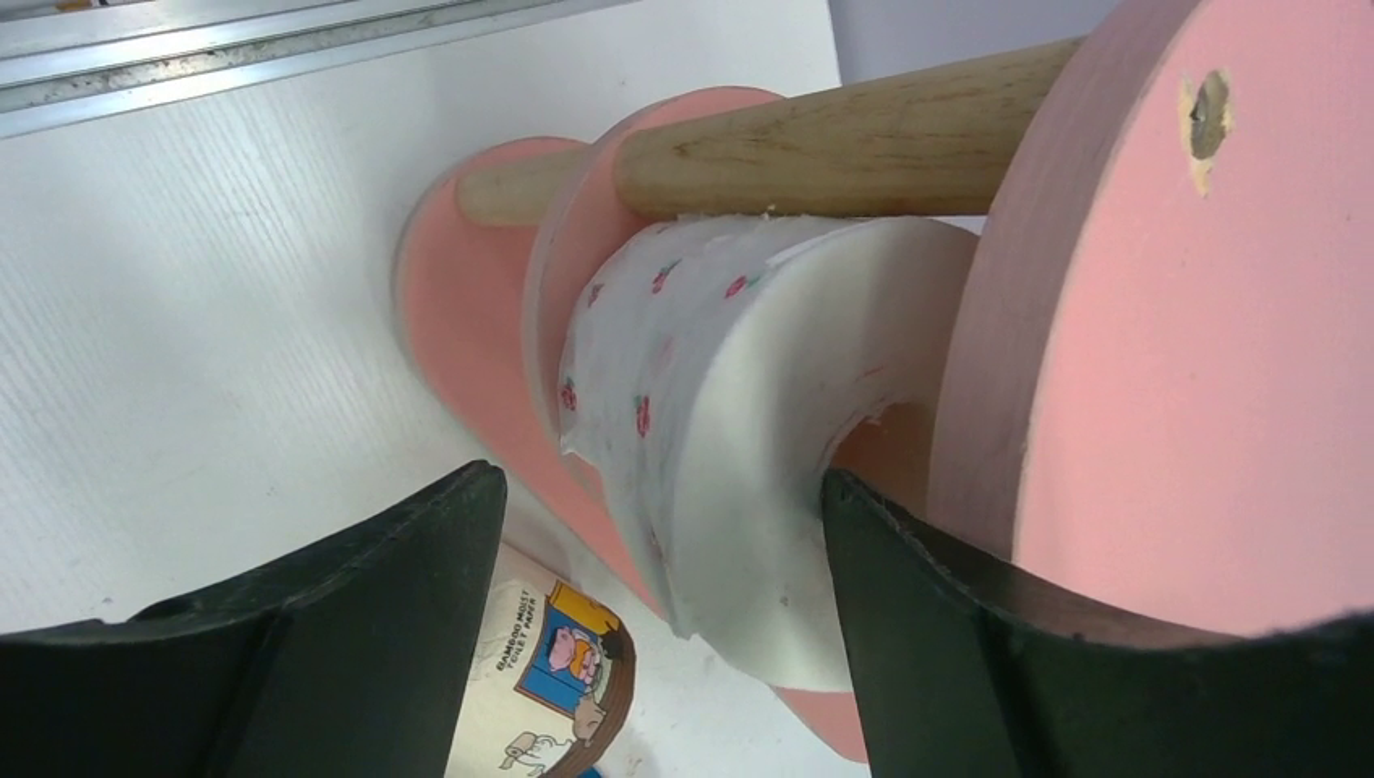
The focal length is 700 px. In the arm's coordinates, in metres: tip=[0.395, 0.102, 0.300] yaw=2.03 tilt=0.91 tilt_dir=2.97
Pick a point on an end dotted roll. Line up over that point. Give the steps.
End dotted roll: pixel (762, 407)
Where the gripper would land: (659, 477)
Error right in the image ≈ 0.014 m
Error up in the image ≈ 0.017 m
Image right, in the arm's axes = (cos(yaw), sin(yaw)) = (cos(2.03), sin(2.03)) = (-0.443, 0.896)
Image up, in the arm's axes = (-sin(yaw), cos(yaw)) = (-0.896, -0.443)
Move = error right × image right + error up × image up = 0.014 × (-0.443, 0.896) + 0.017 × (-0.896, -0.443) = (-0.021, 0.005) m
Target = tip + move = (0.395, 0.102) + (-0.021, 0.005) = (0.374, 0.107) m
Distance to move = √((-0.021)² + 0.005²) = 0.022 m
Lined up already (within 0.02 m)? 0.022 ≥ 0.02, so no
